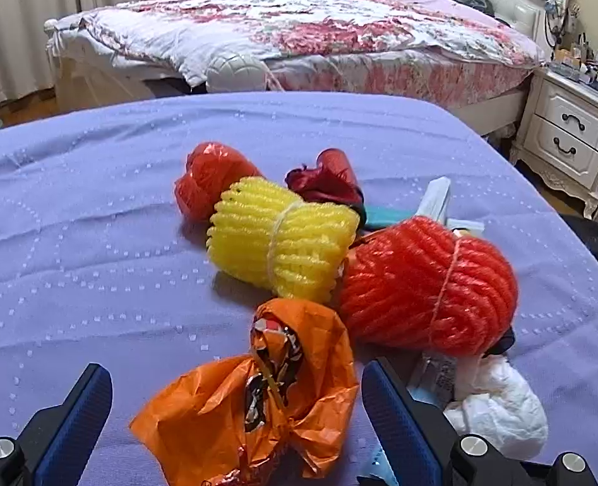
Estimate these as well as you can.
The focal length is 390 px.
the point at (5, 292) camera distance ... 17.4 centimeters.
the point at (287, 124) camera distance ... 35.3 centimeters.
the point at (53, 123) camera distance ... 35.1 centimeters.
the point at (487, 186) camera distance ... 29.9 centimeters.
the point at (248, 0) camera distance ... 128.4 centimeters.
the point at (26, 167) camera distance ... 28.1 centimeters.
